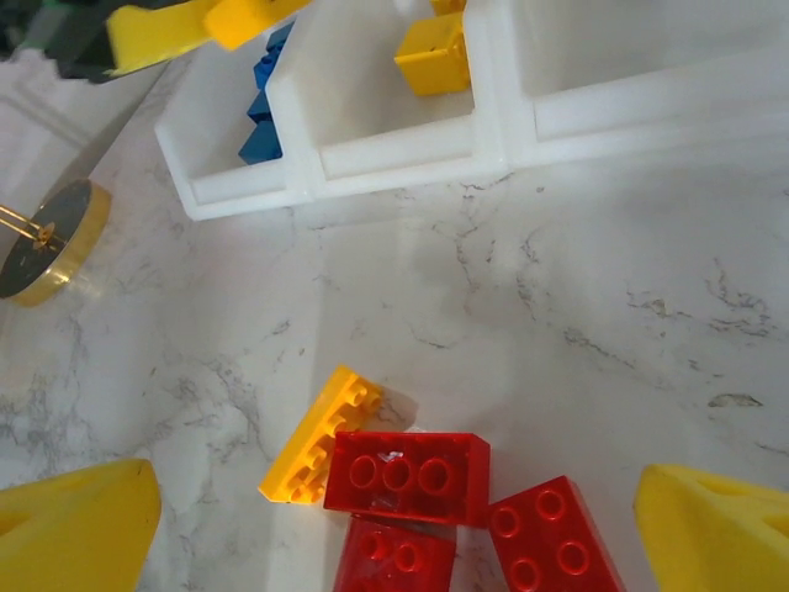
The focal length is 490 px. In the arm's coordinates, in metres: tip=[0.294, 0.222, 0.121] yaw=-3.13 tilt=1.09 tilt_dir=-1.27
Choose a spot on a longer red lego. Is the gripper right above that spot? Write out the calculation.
Longer red lego: at (428, 477)
Spot straight below the gripper: (527, 540)
Gap right in the picture ~ -0.035 m
Gap up in the picture ~ 0.024 m
Picture right, in the arm's axes = (cos(yaw), sin(yaw)) = (cos(-3.13), sin(-3.13)) = (-1.000, -0.012)
Picture up, in the arm's axes = (-sin(yaw), cos(yaw)) = (0.012, -1.000)
Move = gap right * picture right + gap up * picture up = -0.035 * (-1.000, -0.012) + 0.024 * (0.012, -1.000) = (0.035, -0.024) m
New position = tip + move = (0.294, 0.222) + (0.035, -0.024) = (0.329, 0.198) m
Length of the move = sqrt(0.035**2 + (-0.024)**2) = 0.042 m
Lined up (within 0.02 m)? 0.042 >= 0.02, so no
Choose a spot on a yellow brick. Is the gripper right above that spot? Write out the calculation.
Yellow brick: at (432, 61)
Spot straight below the gripper: (527, 540)
Gap right in the picture ~ -0.014 m
Gap up in the picture ~ 0.259 m
Picture right, in the arm's axes = (cos(yaw), sin(yaw)) = (cos(-3.13), sin(-3.13)) = (-1.000, -0.012)
Picture up, in the arm's axes = (-sin(yaw), cos(yaw)) = (0.012, -1.000)
Move = gap right * picture right + gap up * picture up = -0.014 * (-1.000, -0.012) + 0.259 * (0.012, -1.000) = (0.017, -0.259) m
New position = tip + move = (0.294, 0.222) + (0.017, -0.259) = (0.311, -0.037) m
Length of the move = sqrt(0.017**2 + (-0.259)**2) = 0.260 m
Lined up (within 0.02 m)? 0.260 >= 0.02, so no
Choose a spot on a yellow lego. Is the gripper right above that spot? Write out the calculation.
Yellow lego: at (349, 400)
Spot straight below the gripper: (527, 540)
Gap right in the picture ~ -0.068 m
Gap up in the picture ~ 0.060 m
Picture right, in the arm's axes = (cos(yaw), sin(yaw)) = (cos(-3.13), sin(-3.13)) = (-1.000, -0.012)
Picture up, in the arm's axes = (-sin(yaw), cos(yaw)) = (0.012, -1.000)
Move = gap right * picture right + gap up * picture up = -0.068 * (-1.000, -0.012) + 0.060 * (0.012, -1.000) = (0.069, -0.059) m
New position = tip + move = (0.294, 0.222) + (0.069, -0.059) = (0.363, 0.163) m
Length of the move = sqrt(0.069**2 + (-0.059)**2) = 0.091 m
Lined up (within 0.02 m)? 0.091 >= 0.02, so no
